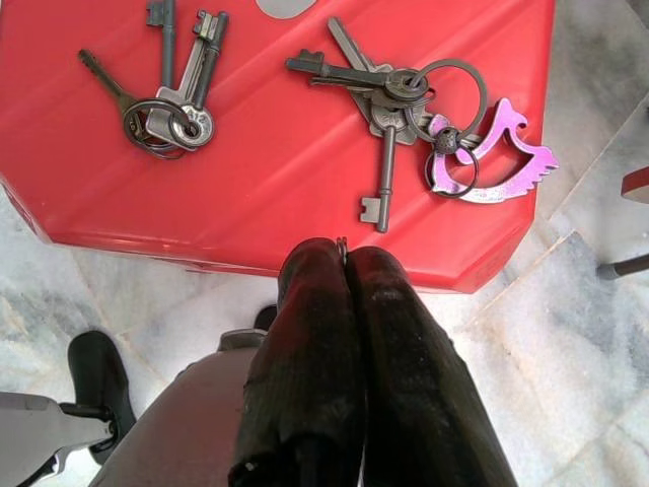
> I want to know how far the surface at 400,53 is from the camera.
19.4 centimeters.
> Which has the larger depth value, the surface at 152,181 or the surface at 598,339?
The surface at 598,339.
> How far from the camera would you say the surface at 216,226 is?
19.6 centimeters.
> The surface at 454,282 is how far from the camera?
20.3 centimeters.
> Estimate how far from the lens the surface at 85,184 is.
19.6 centimeters.
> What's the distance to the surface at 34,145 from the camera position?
19.5 centimeters.
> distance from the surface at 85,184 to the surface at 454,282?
18.8 centimeters.
